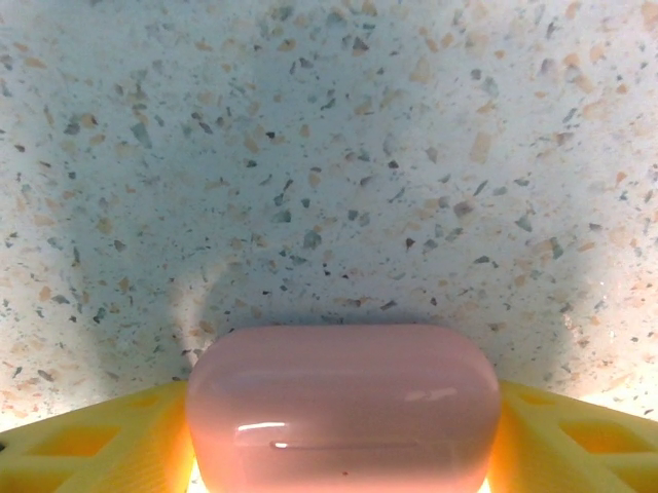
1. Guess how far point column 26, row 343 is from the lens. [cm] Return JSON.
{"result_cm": 8.7}
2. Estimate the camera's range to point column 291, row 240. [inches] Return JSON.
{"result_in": 3.1}
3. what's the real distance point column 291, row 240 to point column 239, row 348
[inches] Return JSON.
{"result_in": 0.9}
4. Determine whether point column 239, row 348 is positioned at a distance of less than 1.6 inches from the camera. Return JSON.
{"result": false}
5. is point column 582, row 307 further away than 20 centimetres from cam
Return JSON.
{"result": false}
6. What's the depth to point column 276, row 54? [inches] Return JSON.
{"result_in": 2.6}
